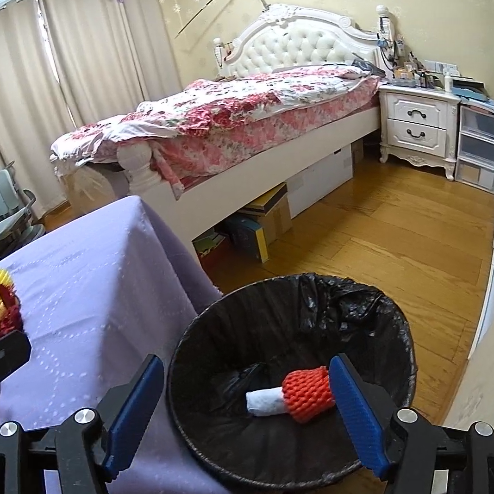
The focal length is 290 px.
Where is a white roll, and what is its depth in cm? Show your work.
Position in the image: (265, 403)
Edges: (246, 405), (284, 399)
Apparent size = √((284 - 246)² + (405 - 399)²) = 38 px
Actual size ≈ 4.7 cm
Depth = focal length × actual size / apparent size = 290 × 4.7 / 38 = 35.9 cm
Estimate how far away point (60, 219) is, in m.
2.304
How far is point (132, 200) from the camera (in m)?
0.369
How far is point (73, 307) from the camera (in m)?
0.219
